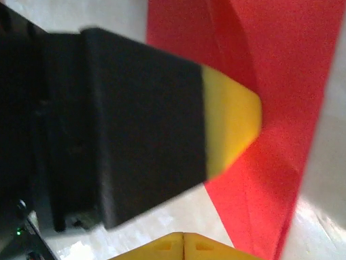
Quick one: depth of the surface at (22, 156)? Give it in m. Approximately 0.073 metres
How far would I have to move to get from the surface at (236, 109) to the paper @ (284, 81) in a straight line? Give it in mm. Approximately 25 millimetres
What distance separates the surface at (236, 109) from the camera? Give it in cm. Approximately 9.0 centimetres
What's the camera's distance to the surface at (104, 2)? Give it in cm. Approximately 17.8 centimetres
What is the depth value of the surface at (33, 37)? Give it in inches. Approximately 3.2 inches
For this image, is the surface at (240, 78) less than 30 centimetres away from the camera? Yes
